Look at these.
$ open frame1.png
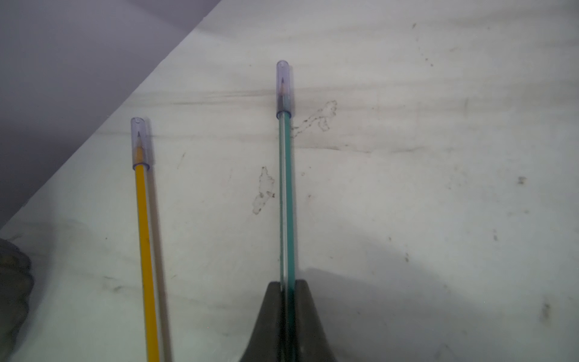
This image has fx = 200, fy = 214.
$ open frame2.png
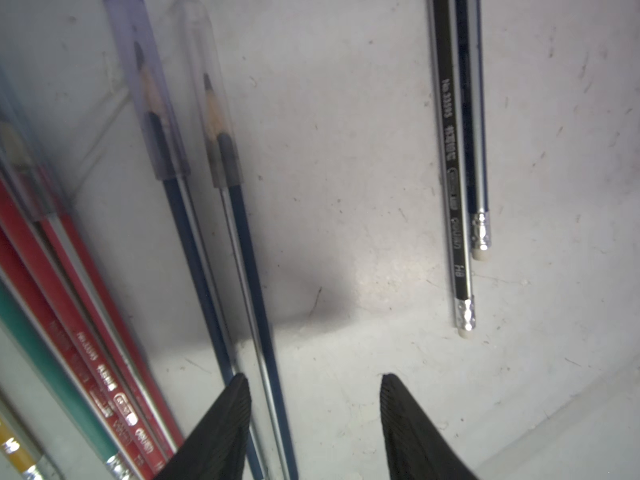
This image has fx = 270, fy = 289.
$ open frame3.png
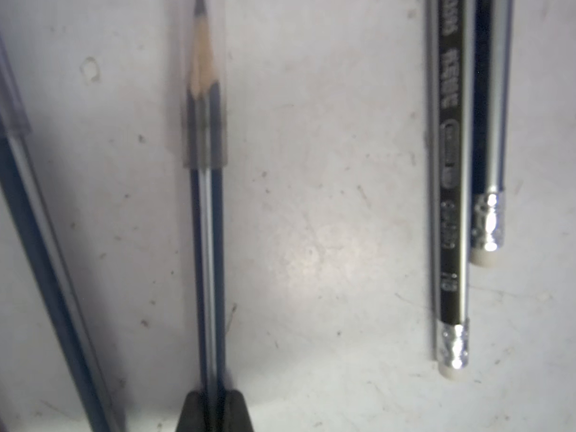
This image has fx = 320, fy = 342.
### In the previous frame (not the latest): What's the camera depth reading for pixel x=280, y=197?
Estimated at 99 mm.

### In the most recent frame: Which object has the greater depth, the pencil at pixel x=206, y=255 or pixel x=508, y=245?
Pixel x=508, y=245 lies farther out.

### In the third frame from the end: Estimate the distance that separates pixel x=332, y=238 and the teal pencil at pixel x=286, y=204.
Approximately 30 mm.

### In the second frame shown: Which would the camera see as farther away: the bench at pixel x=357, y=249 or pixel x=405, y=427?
The bench at pixel x=357, y=249, it's more distant.

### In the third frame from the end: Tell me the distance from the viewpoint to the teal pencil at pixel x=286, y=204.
Somewhere near 116 mm.

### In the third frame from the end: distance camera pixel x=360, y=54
152 mm from the camera.

